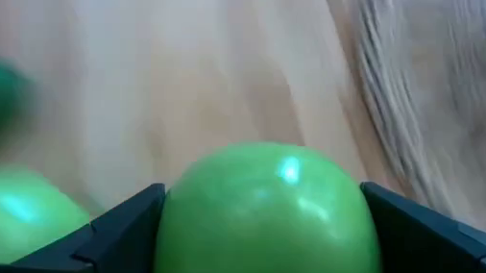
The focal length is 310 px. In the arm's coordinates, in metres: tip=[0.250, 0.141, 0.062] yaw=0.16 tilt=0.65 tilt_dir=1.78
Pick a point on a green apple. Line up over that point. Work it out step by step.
Green apple: at (266, 232)
Going straight down, the gripper lands at: (272, 203)
Error right in the picture ≈ -0.003 m
Error up in the picture ≈ -0.011 m
Picture right, in the arm's axes = (cos(yaw), sin(yaw)) = (cos(0.16), sin(0.16)) = (0.987, 0.159)
Picture up, in the arm's axes = (-sin(yaw), cos(yaw)) = (-0.159, 0.987)
Move = error right · picture right + error up · picture up = -0.003 · (0.987, 0.159) + (-0.011) · (-0.159, 0.987) = (-0.001, -0.011) m
Goal = tip + move = (0.250, 0.141) + (-0.001, -0.011) = (0.249, 0.130) m
Distance to move = √((-0.001)² + (-0.011)²) = 0.011 m
Lined up already (within 0.02 m)? 0.011 < 0.02, so yes
